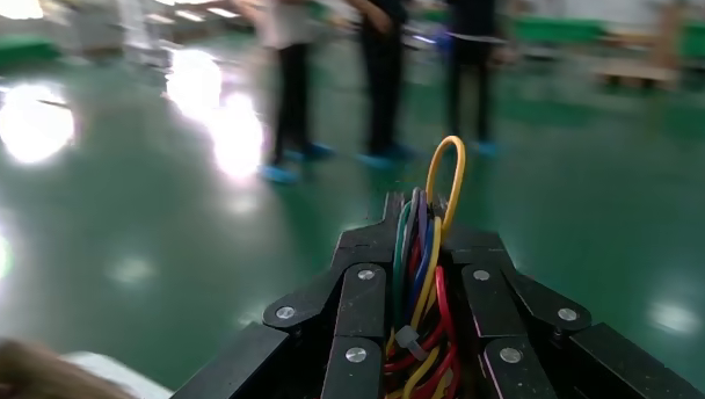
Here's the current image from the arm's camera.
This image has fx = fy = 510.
Point [547, 46] is how far from the camera (feet)? Digits only. 16.8
distance from camera to point [30, 352] (feet)? Digits only. 1.9
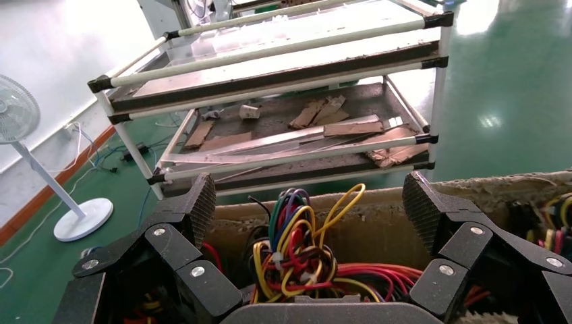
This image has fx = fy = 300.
Point [546, 179] is how far from the camera (feet)? Digits only. 0.6
distance from camera to point [120, 39] (feet)? Digits only. 10.1
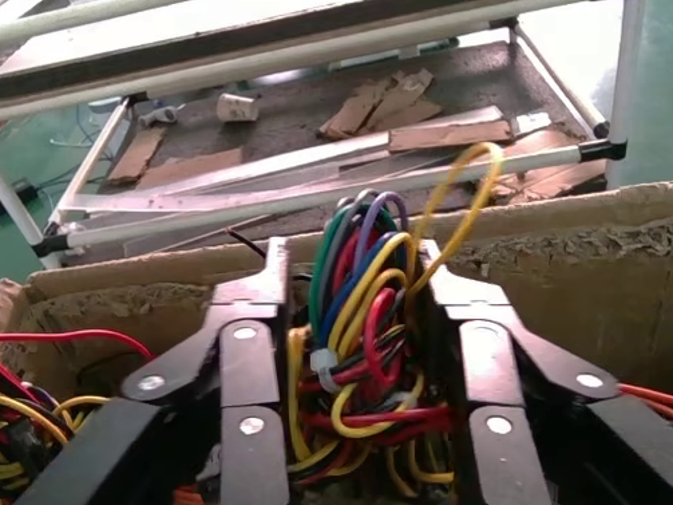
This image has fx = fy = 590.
Point [646, 231] is how far from the camera (feet)? Digits only. 0.6
distance from camera to point [250, 224] (feet)? Digits only. 3.7
